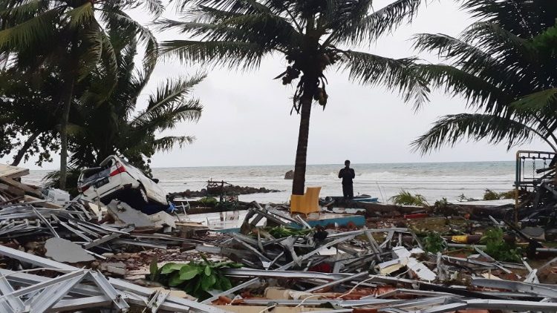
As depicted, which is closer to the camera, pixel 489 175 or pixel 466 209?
pixel 466 209

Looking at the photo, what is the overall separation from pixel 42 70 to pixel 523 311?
1509 centimetres

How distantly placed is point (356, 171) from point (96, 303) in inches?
2433

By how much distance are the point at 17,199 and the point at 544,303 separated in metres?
7.91

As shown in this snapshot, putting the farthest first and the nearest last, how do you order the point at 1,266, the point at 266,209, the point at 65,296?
the point at 266,209, the point at 1,266, the point at 65,296

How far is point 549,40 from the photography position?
1123cm

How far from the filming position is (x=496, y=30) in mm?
12180

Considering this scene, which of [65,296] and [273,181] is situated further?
[273,181]

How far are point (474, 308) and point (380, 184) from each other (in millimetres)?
40105

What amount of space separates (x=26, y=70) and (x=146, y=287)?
12.5m

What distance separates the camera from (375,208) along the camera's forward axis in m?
14.6

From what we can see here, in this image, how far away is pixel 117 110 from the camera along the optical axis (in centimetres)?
1823

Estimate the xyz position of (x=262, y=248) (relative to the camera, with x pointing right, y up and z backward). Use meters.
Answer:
(-0.17, -0.99, -6.20)

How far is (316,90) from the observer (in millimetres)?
15094

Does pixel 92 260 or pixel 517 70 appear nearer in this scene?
pixel 92 260

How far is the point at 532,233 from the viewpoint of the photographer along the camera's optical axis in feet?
30.3

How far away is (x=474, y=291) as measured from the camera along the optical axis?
15.5 ft

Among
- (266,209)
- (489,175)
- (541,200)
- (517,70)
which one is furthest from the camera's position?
(489,175)

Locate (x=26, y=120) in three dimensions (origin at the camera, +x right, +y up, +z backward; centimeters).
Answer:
(-783, 112, -1789)

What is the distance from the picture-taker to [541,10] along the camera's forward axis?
13.6 metres

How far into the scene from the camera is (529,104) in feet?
34.0

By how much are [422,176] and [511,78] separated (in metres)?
38.9

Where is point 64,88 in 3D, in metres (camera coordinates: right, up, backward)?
(-6.41, 2.03, -17.23)
